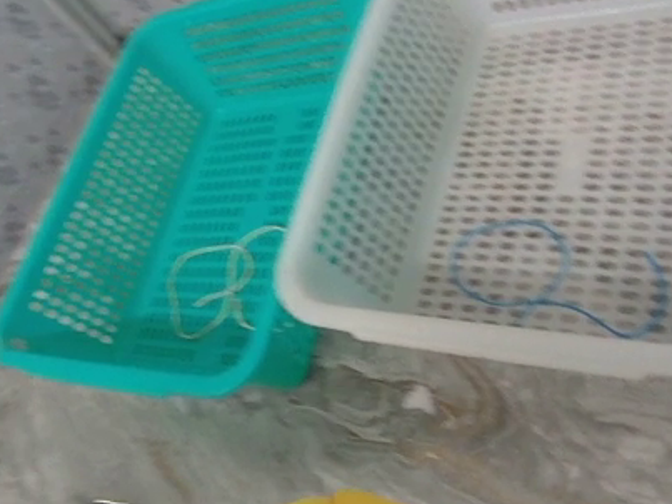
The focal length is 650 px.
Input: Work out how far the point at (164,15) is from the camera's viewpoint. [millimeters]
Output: Approx. 607 mm.
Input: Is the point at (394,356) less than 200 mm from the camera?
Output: No.
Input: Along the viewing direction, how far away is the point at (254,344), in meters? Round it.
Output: Approx. 0.37 m.
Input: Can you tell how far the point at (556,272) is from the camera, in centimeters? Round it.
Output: Approx. 41 cm.
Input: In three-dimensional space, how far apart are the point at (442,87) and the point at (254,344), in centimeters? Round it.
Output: Approx. 26 cm.
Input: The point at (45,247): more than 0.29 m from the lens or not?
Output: Yes.
